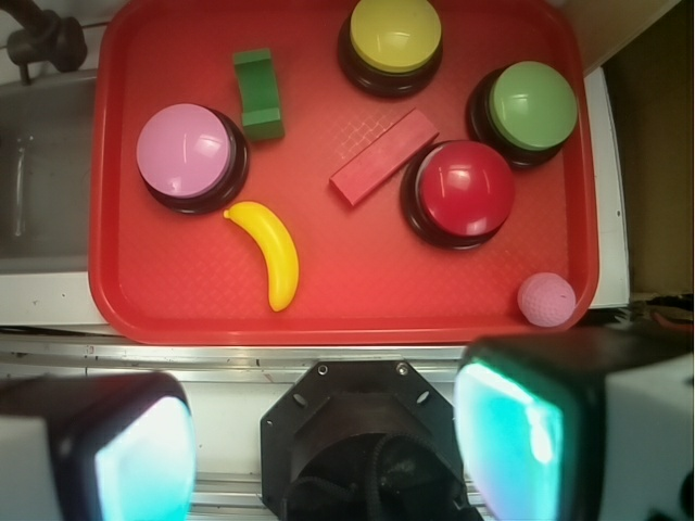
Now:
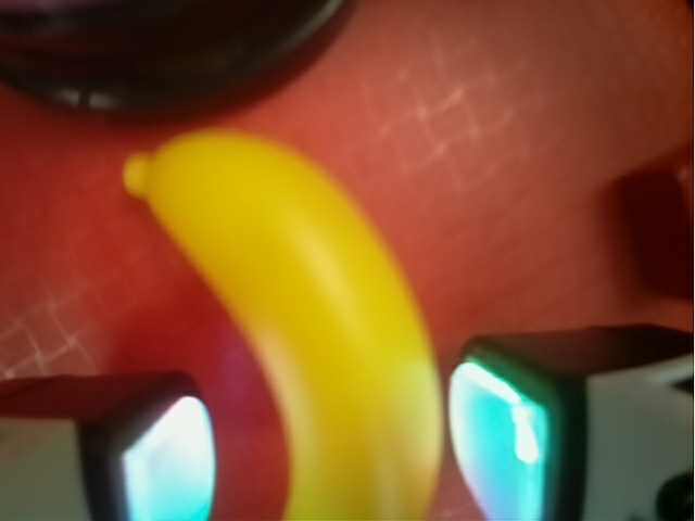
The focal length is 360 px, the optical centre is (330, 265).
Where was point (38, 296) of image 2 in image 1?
[200, 254]
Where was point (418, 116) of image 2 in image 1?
[275, 185]
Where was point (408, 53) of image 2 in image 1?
[268, 172]
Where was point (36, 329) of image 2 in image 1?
[201, 262]
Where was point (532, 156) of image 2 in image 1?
[306, 184]
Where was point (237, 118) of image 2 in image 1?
[234, 200]
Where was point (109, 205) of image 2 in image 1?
[211, 229]
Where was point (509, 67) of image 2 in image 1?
[294, 165]
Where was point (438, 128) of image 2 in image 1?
[281, 186]
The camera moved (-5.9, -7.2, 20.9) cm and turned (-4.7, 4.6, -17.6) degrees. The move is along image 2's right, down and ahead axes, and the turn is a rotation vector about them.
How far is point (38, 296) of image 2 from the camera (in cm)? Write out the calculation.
Same point in image 1: (200, 254)
Lens distortion: too large to triangulate
Depth by eye: about 6.4 cm
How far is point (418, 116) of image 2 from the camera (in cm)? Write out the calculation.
Same point in image 1: (275, 185)
Lens distortion: small
Corrected for the turn = (275, 185) rotated by (4.7, -4.6, 17.6) degrees = (276, 135)
Shift in x = 276 - 418 = -142 px
Pixels from centre = 276 - 330 = -54 px
Depth = (focal length * move right - pixels from centre * move ahead) / shift = (360 * (-5.9) - (-54) * 20.9) / (-142) = (-2124 - (-1128.6)) / (-142) = -995.4 / (-142) = 7.0 cm
